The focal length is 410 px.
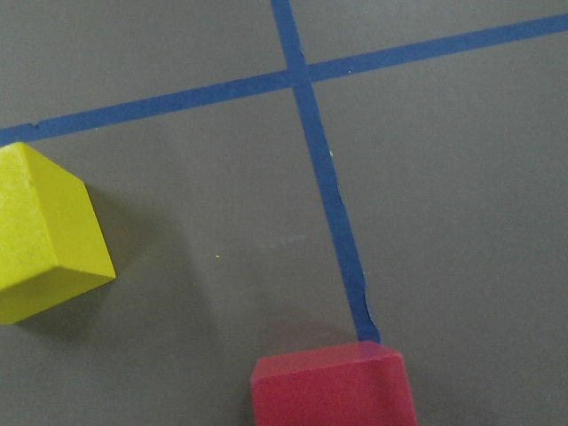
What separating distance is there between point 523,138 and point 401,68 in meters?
0.070

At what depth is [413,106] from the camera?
20.8 centimetres

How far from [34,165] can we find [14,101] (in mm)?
80

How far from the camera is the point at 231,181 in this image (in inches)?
7.81

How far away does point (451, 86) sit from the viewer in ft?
0.690

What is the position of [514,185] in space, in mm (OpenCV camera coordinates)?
(112, -14, 200)

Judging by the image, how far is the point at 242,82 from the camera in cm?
21.0

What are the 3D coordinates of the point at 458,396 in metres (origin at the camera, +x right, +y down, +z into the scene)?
(0.076, 0.079, 0.179)

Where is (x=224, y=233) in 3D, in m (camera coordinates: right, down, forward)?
(-0.028, 0.009, 0.193)

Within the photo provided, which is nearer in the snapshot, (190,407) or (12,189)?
(12,189)

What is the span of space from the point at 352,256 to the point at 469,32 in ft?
0.447

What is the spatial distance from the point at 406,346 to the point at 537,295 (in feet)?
0.215

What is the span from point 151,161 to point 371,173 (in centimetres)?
10.7

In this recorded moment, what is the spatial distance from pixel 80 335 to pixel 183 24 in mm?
162

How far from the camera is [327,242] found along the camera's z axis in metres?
0.193

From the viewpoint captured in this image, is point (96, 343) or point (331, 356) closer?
point (331, 356)

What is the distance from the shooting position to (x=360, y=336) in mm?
184

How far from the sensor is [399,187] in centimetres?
19.9

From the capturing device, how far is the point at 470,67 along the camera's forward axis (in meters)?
0.213

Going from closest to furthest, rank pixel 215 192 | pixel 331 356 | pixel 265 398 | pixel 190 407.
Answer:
1. pixel 265 398
2. pixel 331 356
3. pixel 190 407
4. pixel 215 192

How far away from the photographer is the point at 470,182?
0.200 metres

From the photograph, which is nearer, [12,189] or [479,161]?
[12,189]

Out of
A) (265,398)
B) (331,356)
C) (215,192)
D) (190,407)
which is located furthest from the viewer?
(215,192)
